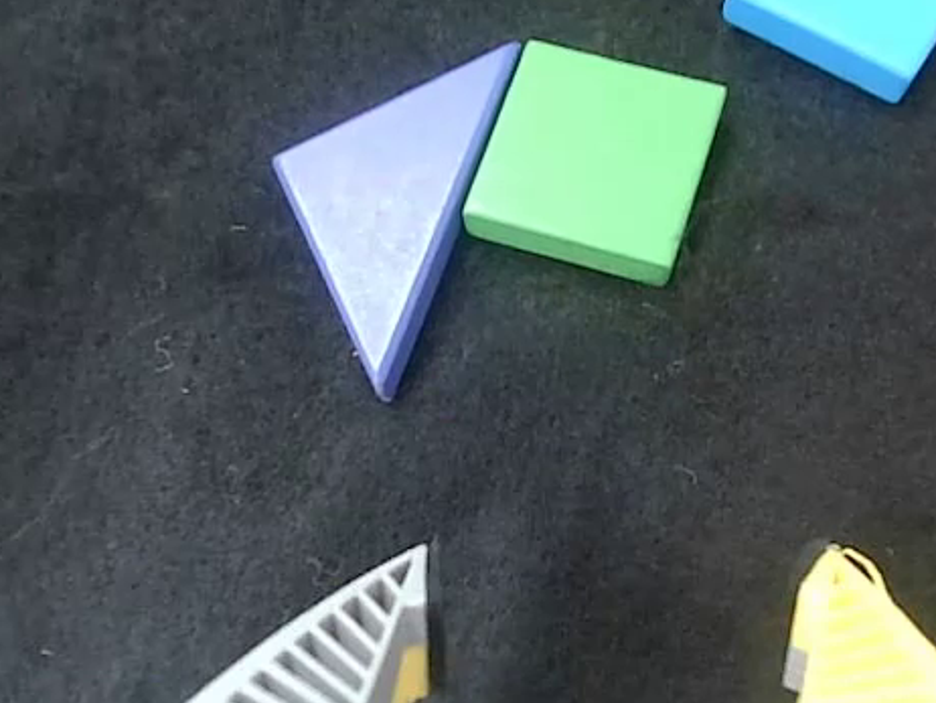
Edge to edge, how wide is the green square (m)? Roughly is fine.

Probably around 0.04 meters.

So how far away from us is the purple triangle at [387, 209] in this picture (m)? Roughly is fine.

I'd estimate 0.16 meters.

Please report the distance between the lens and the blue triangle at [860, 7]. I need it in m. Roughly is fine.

Estimated at 0.16 meters.

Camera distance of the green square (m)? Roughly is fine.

Looks like 0.16 meters.

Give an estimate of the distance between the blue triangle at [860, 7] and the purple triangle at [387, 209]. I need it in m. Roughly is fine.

It comes to 0.09 meters.

